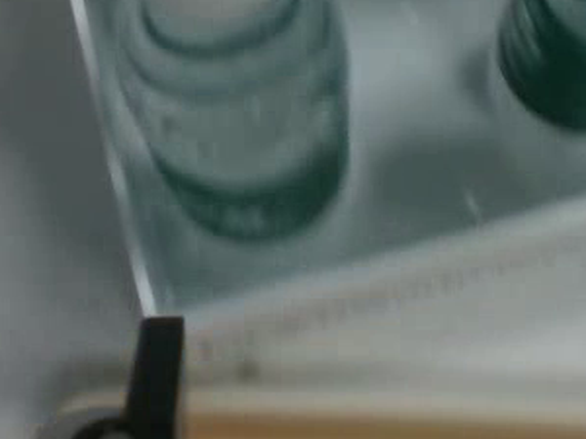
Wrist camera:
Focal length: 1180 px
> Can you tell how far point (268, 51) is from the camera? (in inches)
Maybe 10.6 inches.
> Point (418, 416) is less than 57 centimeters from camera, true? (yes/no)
Yes.
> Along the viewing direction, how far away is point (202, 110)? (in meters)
The depth is 0.288 meters.
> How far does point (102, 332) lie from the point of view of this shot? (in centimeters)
About 40.9 centimeters.
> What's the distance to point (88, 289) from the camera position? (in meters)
It's 0.412 meters away.
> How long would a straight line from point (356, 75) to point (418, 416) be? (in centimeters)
12.2 centimeters or so.
